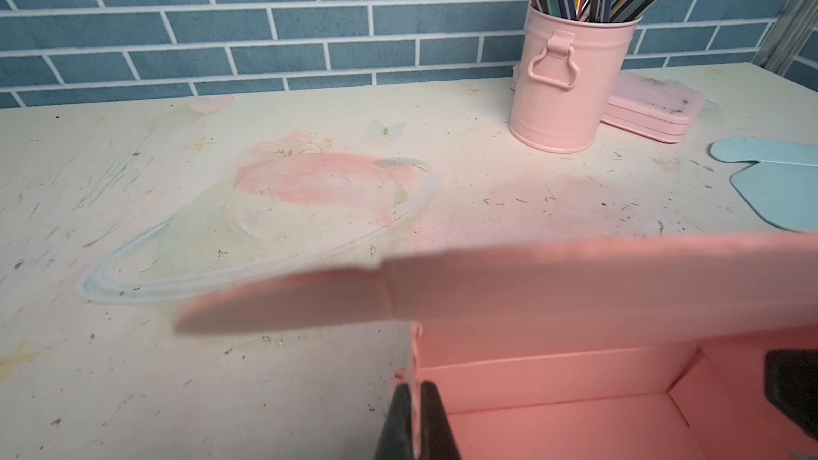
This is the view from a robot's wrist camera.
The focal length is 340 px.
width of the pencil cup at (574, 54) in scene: 3.5 in
